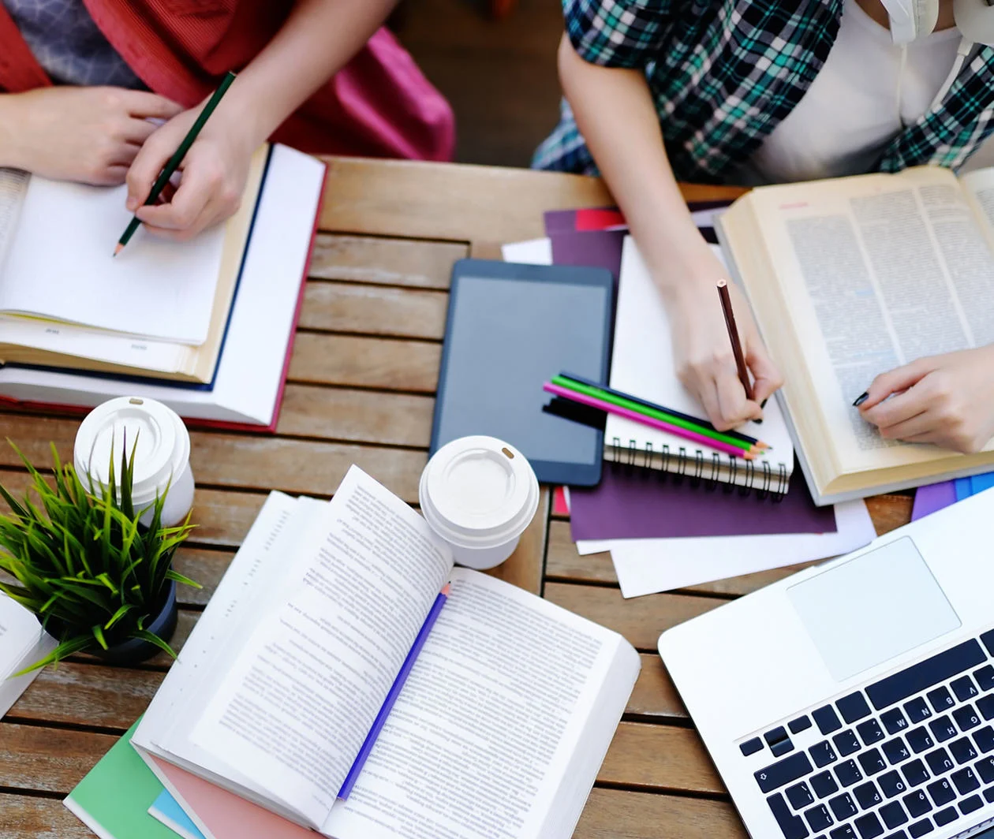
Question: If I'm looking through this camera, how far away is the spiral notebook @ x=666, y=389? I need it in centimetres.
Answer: Estimated at 105.2 cm.

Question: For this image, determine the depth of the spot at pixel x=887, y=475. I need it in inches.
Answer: Roughly 40.2 in from the viewpoint.

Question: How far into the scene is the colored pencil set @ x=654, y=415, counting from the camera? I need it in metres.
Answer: Looks like 1.036 m.

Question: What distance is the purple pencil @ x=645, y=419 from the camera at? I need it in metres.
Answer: I'd estimate 1.033 m.

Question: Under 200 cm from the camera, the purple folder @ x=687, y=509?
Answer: yes

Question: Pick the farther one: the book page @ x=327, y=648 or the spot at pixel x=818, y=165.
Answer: I'd go with the spot at pixel x=818, y=165.

